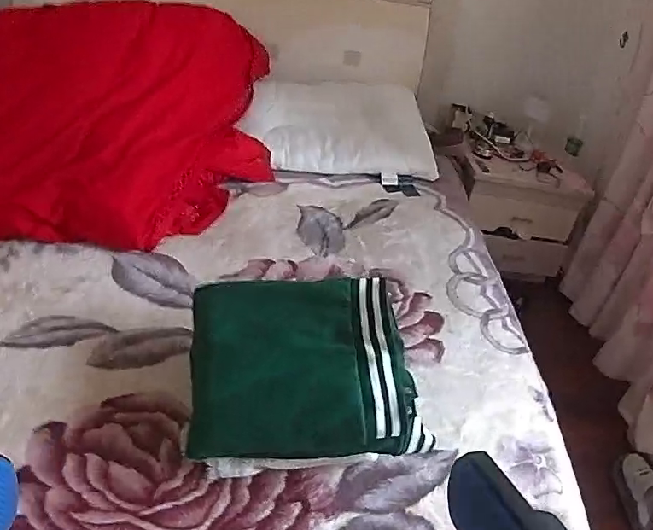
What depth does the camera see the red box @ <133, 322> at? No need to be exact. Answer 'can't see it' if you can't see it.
can't see it

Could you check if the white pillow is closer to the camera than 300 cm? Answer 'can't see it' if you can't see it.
yes

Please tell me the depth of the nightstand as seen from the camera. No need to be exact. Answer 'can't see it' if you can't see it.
135 cm

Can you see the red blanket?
yes

